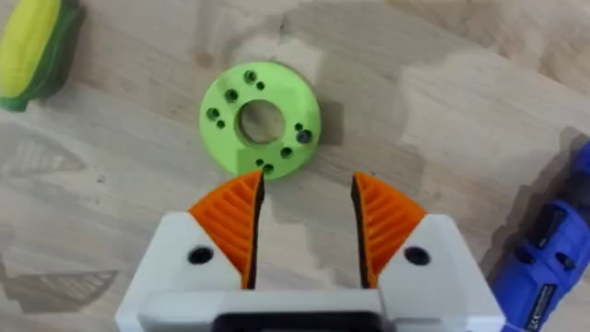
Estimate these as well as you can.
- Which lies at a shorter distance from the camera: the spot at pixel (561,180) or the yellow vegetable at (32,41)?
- The yellow vegetable at (32,41)
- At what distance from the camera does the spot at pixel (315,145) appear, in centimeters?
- Approximately 25.2 cm
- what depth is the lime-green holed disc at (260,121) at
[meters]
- Approximately 0.265 m
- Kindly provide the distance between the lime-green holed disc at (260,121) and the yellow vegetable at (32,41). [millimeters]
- Approximately 159 mm
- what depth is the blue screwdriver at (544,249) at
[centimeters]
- Approximately 26.3 cm
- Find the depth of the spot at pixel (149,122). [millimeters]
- Approximately 267 mm
